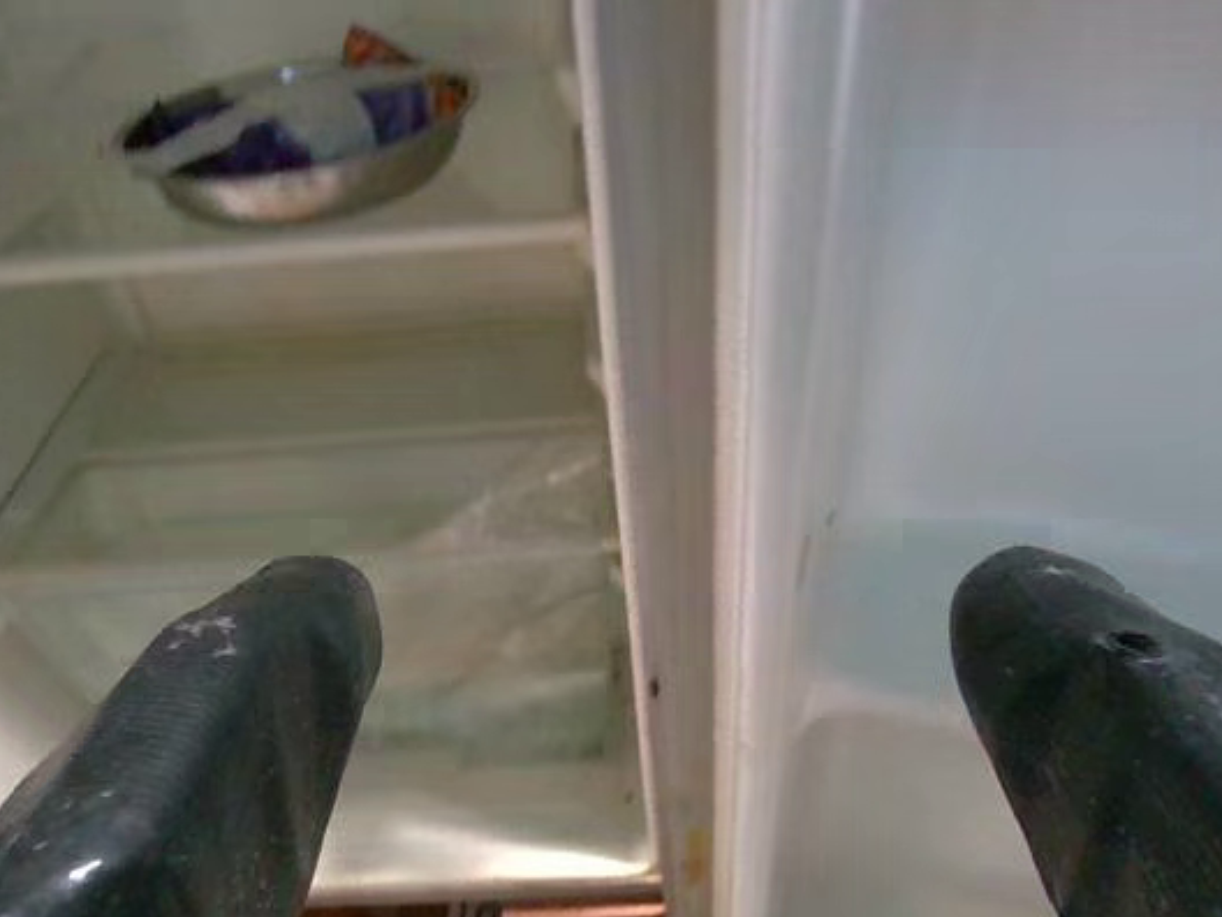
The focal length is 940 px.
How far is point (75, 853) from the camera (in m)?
0.055
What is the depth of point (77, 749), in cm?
6.2
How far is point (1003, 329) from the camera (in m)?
0.224
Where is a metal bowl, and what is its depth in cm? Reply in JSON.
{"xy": [295, 149], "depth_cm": 40.1}
